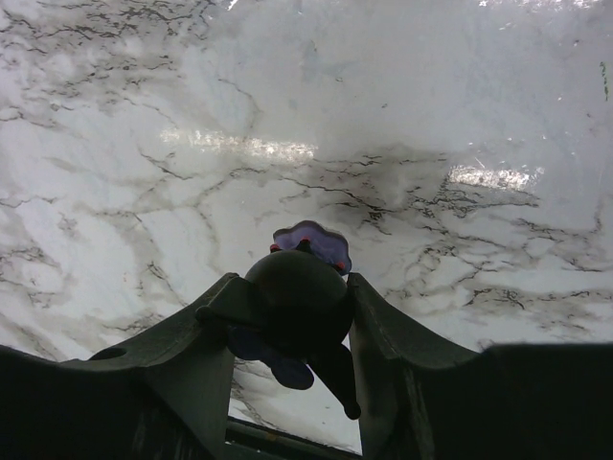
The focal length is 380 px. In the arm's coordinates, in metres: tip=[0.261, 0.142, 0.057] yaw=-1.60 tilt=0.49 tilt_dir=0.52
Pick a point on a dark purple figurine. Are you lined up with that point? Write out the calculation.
Dark purple figurine: at (298, 305)
Spot straight below the gripper: (293, 281)
Error right in the image ~ 0.011 m
Error up in the image ~ 0.009 m (measured parallel to the ground, though from here the point appears below the landing spot)
Image right, in the arm's axes = (cos(yaw), sin(yaw)) = (cos(-1.60), sin(-1.60)) = (-0.029, -1.000)
Image up, in the arm's axes = (-sin(yaw), cos(yaw)) = (1.000, -0.029)
Move = error right * image right + error up * image up = 0.011 * (-0.029, -1.000) + 0.009 * (1.000, -0.029) = (0.009, -0.011) m
Goal = tip + move = (0.261, 0.142) + (0.009, -0.011) = (0.270, 0.131) m
Distance to move = sqrt(0.009**2 + (-0.011)**2) = 0.014 m
Lined up (within 0.02 m)? 0.014 < 0.02, so yes
